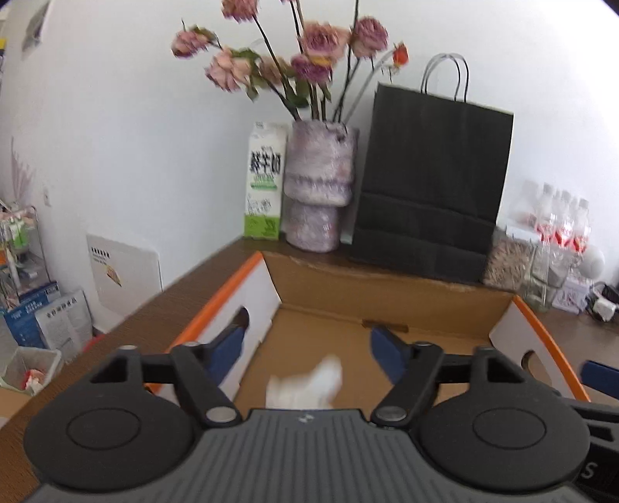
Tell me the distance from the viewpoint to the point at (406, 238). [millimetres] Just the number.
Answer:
500
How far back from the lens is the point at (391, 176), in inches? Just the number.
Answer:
18.8
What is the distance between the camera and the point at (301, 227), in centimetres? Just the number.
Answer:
55.2
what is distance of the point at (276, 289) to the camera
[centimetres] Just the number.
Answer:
35.5
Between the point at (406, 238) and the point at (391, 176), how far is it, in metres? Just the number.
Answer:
0.115
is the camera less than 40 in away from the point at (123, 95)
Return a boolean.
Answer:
True
